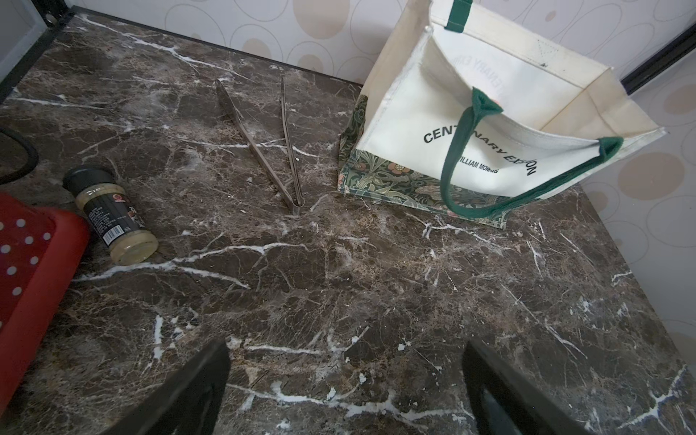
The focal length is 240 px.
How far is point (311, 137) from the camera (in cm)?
42.7
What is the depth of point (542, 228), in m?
0.52
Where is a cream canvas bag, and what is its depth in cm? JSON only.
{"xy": [421, 113], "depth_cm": 28.4}
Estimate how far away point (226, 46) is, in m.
0.49
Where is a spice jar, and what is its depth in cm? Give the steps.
Pixel: (109, 215)
Opposite edges: (79, 167), (142, 261)
Size in the image = √((142 − 79)² + (261 − 167)²) = 113 px
Actual size ≈ 11.3 cm
Distance = focal length × actual size / size in the image = 240 × 11.3 / 113 = 24.0 cm
